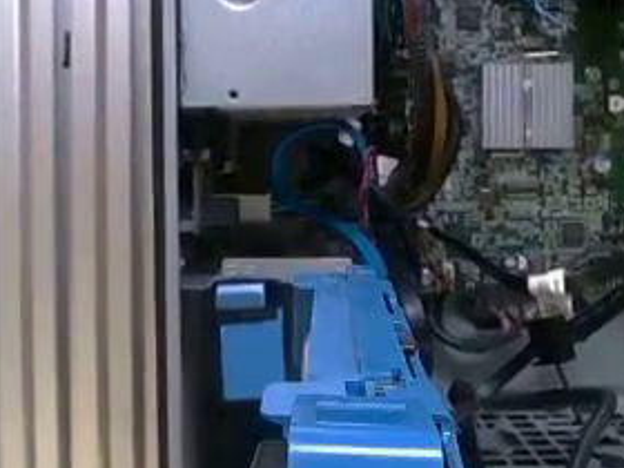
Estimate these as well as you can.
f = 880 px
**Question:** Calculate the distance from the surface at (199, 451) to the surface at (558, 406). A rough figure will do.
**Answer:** 19 centimeters

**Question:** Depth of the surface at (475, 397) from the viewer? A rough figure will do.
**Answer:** 43 centimeters

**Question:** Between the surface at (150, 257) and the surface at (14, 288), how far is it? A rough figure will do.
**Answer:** 7 centimeters

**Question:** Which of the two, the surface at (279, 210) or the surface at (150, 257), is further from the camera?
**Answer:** the surface at (150, 257)

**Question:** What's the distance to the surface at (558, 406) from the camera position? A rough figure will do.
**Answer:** 44 centimeters

